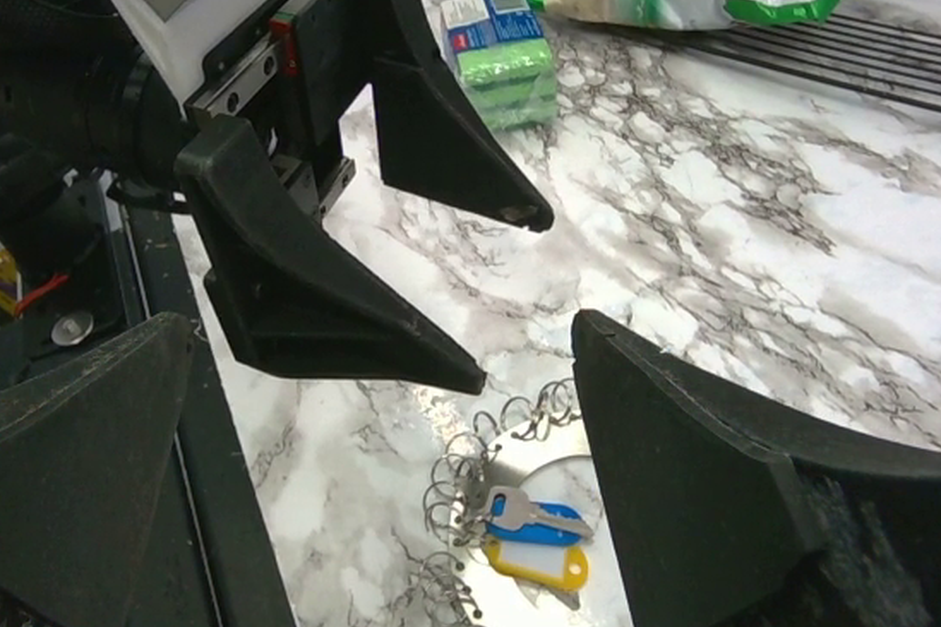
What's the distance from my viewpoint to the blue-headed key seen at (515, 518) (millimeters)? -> 332
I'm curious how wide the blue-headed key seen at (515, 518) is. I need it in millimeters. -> 20
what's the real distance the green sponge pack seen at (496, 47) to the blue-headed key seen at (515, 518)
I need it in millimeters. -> 347
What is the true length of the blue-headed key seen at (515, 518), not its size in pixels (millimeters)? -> 52
